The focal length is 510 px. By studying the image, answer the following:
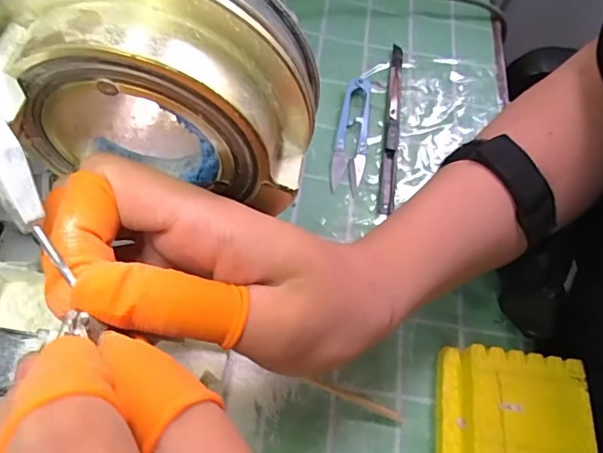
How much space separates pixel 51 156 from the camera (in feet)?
0.66

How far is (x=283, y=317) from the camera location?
6.82 inches

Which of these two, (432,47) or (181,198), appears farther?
(432,47)

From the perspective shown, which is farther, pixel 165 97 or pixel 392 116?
pixel 392 116

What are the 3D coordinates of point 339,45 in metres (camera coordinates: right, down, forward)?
(0.033, -0.156, 0.437)

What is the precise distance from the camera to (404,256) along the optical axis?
233 mm

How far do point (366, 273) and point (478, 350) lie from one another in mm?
124

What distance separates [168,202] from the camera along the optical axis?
0.17 meters

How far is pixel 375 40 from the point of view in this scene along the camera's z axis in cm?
44.1

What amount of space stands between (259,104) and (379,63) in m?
0.29

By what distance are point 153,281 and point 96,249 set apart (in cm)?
2.2

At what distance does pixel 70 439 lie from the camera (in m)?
0.09

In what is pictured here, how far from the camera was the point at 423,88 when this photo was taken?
42.0 centimetres

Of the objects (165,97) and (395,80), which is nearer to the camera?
(165,97)

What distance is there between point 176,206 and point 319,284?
0.06 m

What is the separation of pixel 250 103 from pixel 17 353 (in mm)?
115

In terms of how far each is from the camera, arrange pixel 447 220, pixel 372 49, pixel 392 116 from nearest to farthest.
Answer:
pixel 447 220
pixel 392 116
pixel 372 49

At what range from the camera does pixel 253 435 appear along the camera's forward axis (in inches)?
11.05

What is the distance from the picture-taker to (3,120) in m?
0.15

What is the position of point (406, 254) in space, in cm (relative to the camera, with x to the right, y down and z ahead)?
(4.8, 1.3, 23.3)

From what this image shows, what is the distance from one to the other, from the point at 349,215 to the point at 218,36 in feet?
0.68

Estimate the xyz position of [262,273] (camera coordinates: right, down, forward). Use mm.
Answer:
(-14, 16, 178)

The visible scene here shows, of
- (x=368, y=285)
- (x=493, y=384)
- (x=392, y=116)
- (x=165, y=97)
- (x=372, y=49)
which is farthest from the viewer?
(x=372, y=49)
